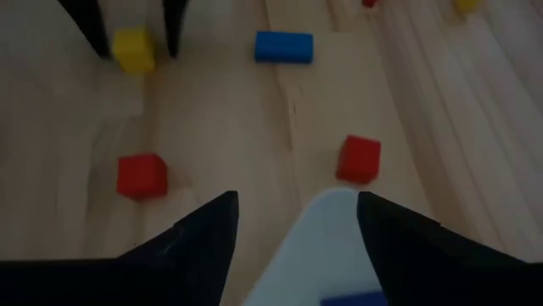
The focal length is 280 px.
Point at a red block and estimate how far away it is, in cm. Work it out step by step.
Position in the image: (361, 150)
Endpoints: (355, 182), (364, 139)
Span in pixels = sqrt((364 - 355)^2 + (182 - 139)^2) = 44 px
Real span ≈ 3.8 cm
Depth = focal length * real span / span in pixels = 280 * 3.8 / 44 = 24.2 cm
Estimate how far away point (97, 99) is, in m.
0.272
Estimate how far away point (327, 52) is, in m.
0.298
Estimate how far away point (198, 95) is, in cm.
27.6
